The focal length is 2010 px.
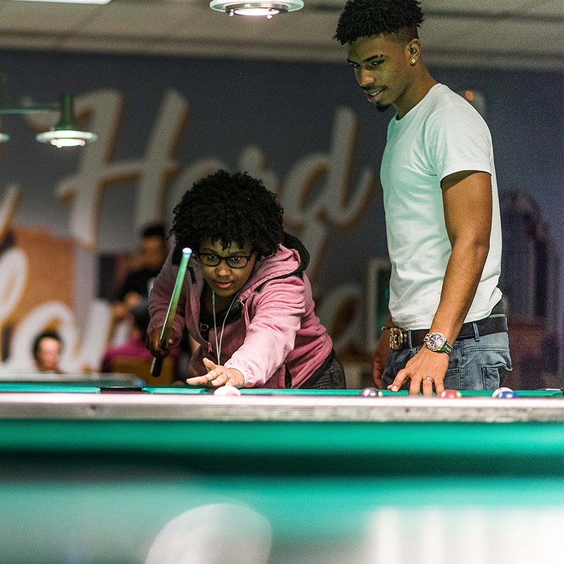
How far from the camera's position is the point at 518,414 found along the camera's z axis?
361 cm

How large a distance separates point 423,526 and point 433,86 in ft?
5.47

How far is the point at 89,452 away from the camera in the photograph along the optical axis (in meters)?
3.45

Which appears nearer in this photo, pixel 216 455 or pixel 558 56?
pixel 216 455

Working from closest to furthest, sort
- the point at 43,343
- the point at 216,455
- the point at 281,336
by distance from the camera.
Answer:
the point at 216,455 < the point at 281,336 < the point at 43,343

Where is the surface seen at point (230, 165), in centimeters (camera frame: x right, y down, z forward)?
(-40, -90, 1547)

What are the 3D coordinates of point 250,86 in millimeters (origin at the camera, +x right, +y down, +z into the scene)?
(-239, -1504, 15508)

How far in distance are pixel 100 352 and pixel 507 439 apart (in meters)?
11.7

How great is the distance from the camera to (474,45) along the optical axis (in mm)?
15109

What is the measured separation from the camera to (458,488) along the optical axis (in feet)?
11.8

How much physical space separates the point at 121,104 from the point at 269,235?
10.2m

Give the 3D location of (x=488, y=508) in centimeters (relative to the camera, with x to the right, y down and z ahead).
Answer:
(37, 40, 359)

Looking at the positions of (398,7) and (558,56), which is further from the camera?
(558,56)

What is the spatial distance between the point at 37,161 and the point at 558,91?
4.09 metres

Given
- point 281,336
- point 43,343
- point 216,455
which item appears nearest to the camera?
point 216,455

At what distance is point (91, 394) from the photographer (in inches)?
138

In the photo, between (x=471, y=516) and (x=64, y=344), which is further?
(x=64, y=344)

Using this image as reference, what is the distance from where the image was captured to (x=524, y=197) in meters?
15.2

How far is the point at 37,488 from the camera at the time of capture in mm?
3424

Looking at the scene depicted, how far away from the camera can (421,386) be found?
434 centimetres

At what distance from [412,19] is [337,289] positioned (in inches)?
424

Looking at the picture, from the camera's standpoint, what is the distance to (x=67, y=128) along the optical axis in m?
11.2

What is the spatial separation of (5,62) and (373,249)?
3.18 m
